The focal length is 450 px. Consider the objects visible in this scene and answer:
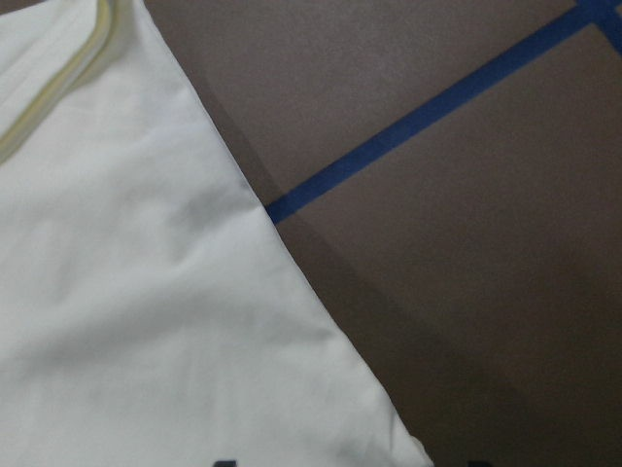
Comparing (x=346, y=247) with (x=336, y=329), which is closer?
(x=336, y=329)

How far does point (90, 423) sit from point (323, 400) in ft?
0.361

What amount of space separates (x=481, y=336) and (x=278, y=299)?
0.278 ft

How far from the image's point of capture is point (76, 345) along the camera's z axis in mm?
212

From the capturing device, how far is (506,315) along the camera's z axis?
7.20 inches

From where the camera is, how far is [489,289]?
18.5cm

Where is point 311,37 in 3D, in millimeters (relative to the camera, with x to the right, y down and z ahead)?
(0, -94, 217)

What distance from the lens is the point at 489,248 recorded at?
0.615ft

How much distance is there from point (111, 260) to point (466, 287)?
160 millimetres

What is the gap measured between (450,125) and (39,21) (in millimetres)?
225

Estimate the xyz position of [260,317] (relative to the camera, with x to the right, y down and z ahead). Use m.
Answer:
(-0.022, 0.036, 0.189)

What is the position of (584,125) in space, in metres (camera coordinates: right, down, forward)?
(0.113, -0.044, 0.185)

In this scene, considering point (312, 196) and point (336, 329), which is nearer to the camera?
point (336, 329)

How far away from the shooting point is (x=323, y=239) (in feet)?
0.667

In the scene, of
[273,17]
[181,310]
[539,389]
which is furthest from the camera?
[273,17]

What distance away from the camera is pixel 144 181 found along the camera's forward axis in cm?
21.1

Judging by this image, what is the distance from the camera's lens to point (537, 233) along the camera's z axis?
184 mm

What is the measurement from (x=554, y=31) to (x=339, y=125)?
10.0cm

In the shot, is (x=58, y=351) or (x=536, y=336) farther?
(x=58, y=351)

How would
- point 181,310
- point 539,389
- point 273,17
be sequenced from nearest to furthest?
point 539,389, point 181,310, point 273,17

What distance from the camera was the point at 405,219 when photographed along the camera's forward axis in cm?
19.6

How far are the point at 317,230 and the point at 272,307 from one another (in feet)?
0.135

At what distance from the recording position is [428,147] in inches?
7.80
